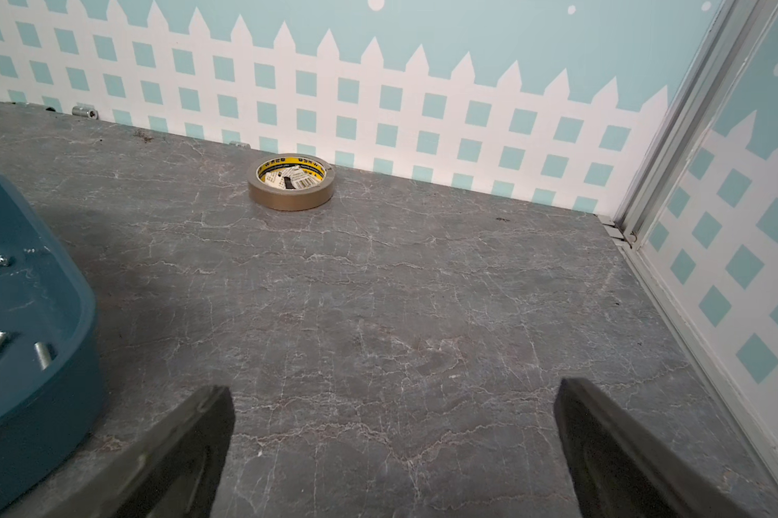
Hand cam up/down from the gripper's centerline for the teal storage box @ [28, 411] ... Down.
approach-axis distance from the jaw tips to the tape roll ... 29 cm.
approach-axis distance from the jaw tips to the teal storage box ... 3 cm.
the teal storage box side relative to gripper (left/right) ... Left.
